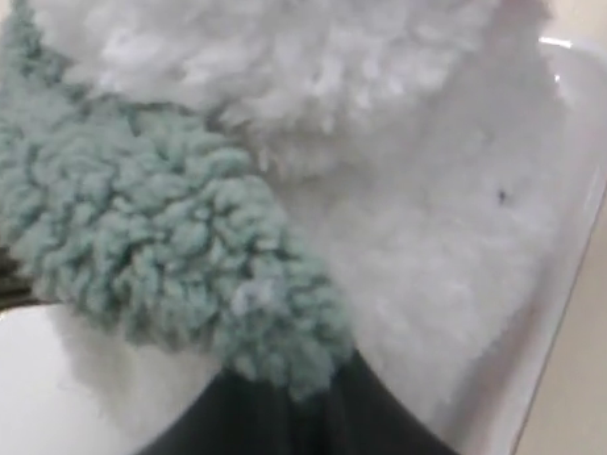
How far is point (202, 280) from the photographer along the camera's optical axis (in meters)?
0.092

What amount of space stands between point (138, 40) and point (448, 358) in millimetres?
96

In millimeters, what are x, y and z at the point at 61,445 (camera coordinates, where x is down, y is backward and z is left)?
(70, -211, 78)

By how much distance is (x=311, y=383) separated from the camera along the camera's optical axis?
9.2 cm

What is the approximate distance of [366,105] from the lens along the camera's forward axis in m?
0.108

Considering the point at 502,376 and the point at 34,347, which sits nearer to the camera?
the point at 502,376

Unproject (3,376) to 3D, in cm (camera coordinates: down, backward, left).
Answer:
(5.2, -22.7, 10.4)

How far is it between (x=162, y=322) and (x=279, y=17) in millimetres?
50

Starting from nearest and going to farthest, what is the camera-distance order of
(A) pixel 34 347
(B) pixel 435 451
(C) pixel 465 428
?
(B) pixel 435 451, (C) pixel 465 428, (A) pixel 34 347

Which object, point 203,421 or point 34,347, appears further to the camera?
point 34,347

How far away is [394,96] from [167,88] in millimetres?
37

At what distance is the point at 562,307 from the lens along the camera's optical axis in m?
0.214

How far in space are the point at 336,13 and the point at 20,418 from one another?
18.0 centimetres

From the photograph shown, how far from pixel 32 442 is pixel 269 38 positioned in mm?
172

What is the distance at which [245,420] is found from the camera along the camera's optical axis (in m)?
0.081

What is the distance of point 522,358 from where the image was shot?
205 mm

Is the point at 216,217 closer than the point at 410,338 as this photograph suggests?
Yes

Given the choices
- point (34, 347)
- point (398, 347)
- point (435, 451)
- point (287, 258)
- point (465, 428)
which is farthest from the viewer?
point (34, 347)

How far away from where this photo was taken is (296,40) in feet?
0.338

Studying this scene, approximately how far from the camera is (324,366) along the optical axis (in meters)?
0.096

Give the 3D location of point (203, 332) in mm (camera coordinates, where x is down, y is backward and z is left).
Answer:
(15, -93, 14)

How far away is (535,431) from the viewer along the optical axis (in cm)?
19.5
